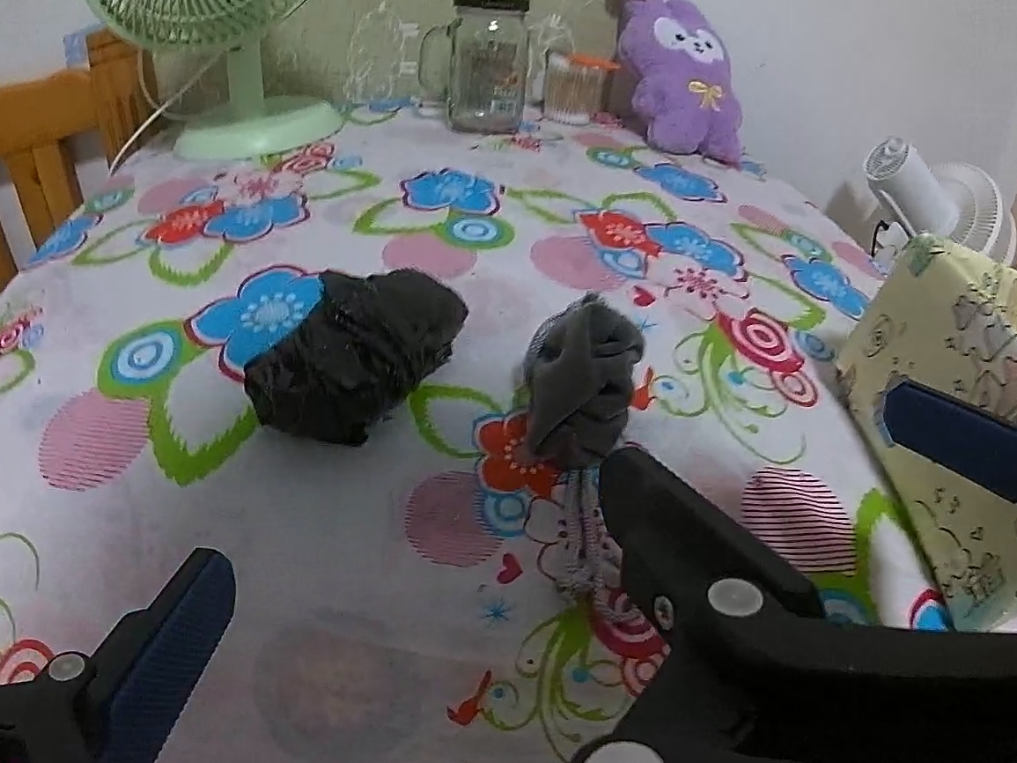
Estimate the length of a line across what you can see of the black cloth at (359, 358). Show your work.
Physical size ≈ 4.8 cm
Endpoints: (307, 316), (405, 397)
Apparent size = √((405 - 307)² + (397 - 316)²) = 127 px
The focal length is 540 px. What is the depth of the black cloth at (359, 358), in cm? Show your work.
Depth = focal length × physical size / apparent size = 540 × 4.8 / 127 = 20.4 cm
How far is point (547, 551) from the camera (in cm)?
16.7
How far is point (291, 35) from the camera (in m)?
0.493
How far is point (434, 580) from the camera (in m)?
0.159
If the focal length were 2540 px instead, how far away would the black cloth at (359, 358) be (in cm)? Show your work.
Depth = focal length × physical size / apparent size = 2540 × 4.8 / 127 = 96.0 cm
